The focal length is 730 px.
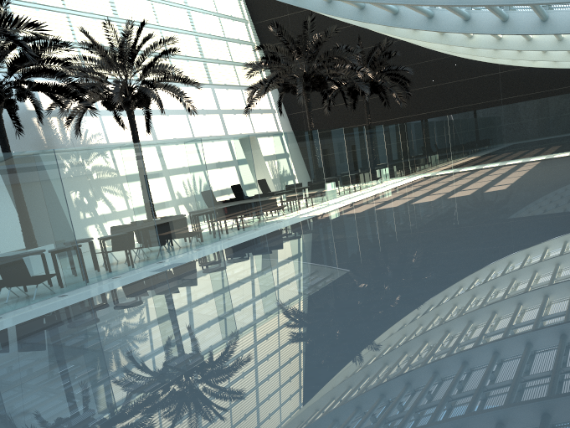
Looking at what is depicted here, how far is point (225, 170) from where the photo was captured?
2066 cm

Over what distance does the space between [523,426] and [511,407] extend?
349mm

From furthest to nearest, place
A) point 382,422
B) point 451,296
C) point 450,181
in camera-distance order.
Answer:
point 450,181 > point 451,296 > point 382,422

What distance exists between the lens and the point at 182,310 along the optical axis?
10.3 meters

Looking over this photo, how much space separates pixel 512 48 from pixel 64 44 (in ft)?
47.2

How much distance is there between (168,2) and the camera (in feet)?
115

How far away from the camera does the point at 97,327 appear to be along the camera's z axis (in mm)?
10047

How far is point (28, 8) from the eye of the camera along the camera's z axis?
2607cm

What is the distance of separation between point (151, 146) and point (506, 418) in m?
14.1

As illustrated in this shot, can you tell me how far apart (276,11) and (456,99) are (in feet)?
35.7

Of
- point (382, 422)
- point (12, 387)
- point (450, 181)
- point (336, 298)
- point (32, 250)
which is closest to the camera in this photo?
point (382, 422)

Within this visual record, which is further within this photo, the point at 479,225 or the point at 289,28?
the point at 289,28

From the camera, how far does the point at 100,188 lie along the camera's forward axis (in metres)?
15.6

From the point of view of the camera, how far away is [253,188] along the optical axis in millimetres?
22064

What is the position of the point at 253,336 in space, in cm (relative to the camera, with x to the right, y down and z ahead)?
(-35, 131, 788)

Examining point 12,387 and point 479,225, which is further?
point 479,225

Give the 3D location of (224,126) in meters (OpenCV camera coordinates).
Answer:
(-2.79, -3.91, 35.62)

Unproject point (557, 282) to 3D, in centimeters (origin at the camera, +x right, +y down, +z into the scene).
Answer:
(302, 75, 807)

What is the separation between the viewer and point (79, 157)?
1512cm

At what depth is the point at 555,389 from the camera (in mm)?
4753

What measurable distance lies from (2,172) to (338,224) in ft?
28.9

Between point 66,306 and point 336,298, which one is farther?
point 66,306

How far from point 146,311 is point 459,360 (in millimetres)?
6045
